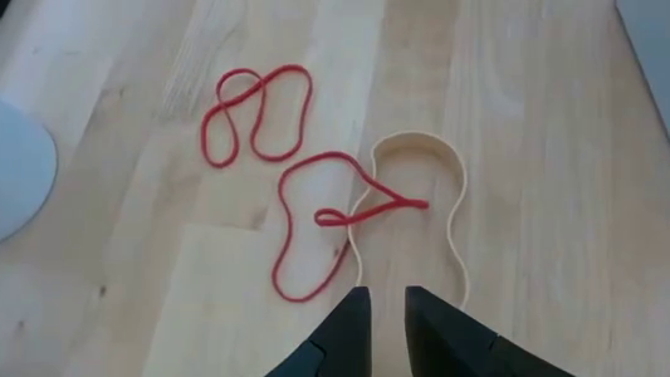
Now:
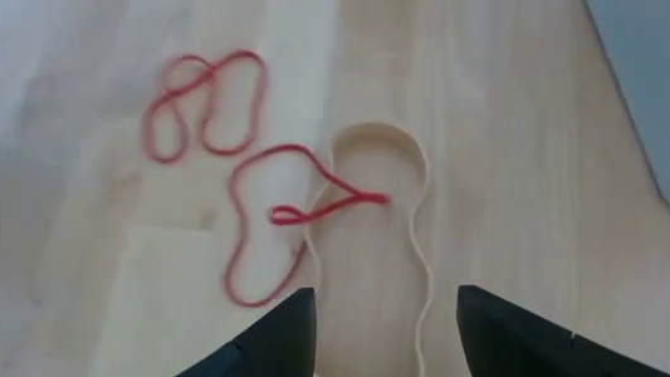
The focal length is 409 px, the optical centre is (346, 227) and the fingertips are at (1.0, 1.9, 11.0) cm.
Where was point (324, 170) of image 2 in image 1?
[367, 176]
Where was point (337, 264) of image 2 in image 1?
[377, 264]
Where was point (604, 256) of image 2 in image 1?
[637, 262]
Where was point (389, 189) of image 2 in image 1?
[427, 195]
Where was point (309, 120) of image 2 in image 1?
[353, 130]
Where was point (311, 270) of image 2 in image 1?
[352, 269]
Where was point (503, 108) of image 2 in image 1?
[539, 122]
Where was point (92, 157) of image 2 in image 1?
[154, 162]
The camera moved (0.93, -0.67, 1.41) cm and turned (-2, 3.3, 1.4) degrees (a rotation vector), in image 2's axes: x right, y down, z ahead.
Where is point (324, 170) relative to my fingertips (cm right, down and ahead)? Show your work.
Match in image 1: (367, 176)
Lens distortion: small
Corrected for the turn = (367, 176) rotated by (2, -3.3, -1.4) degrees = (342, 161)
Disparity in x = 342 - 324 = 18 px
Pixels from centre = 342 - 346 = -4 px
Depth = (focal length × move right - pixels from centre × move ahead) / disparity = (409 × 0.93 - (-4) × 1.41) / 18 = (380.37 - (-5.64)) / 18 = 386.01 / 18 = 21.4 cm
Right of the camera = (x - centre x) × depth / focal length = (324 - 346) × 21.4 / 409 = -1.2 cm
Down from the camera = (y - centre y) × depth / focal length = (170 - 227) × 21.4 / 409 = -3.0 cm
From the fingertips = (right, down, depth) - fingertips = (-1.2, -3.0, 21.4) - (1.0, 1.9, 11.0) = (-2.2, -4.9, 10.4) cm
Is that point where the fingertips would close? no
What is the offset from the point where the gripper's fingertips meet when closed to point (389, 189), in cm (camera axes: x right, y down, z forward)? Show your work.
Match in image 1: (427, 195)
Lens distortion: small, but the point shifts too little to triangulate reliably
Estimated depth ≈ 21.4 cm
Right of the camera = (x - centre x) × depth / focal length = (389 - 346) × 21.4 / 409 = 2.2 cm
Down from the camera = (y - centre y) × depth / focal length = (189 - 227) × 21.4 / 409 = -2.0 cm
From the fingertips = (right, down, depth) - fingertips = (2.2, -2.0, 21.4) - (1.0, 1.9, 11.0) = (1.2, -3.9, 10.4) cm
Is that point where the fingertips would close? no
